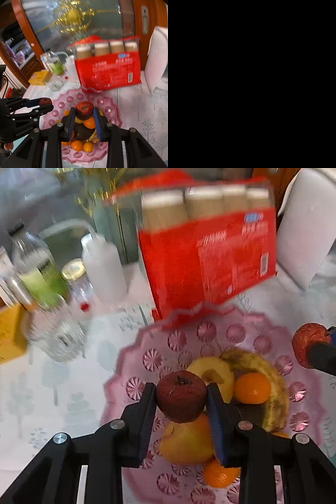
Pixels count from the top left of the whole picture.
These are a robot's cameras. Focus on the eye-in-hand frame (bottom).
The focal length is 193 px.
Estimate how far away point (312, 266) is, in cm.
31.2
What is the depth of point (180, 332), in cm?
26.2
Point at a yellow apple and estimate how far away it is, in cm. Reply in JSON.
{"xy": [212, 374], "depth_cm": 22.2}
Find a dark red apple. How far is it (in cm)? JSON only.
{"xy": [181, 396], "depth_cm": 10.5}
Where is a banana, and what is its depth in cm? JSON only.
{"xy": [279, 391], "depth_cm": 21.6}
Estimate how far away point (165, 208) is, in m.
0.194
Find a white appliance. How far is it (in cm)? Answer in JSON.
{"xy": [323, 232], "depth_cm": 24.2}
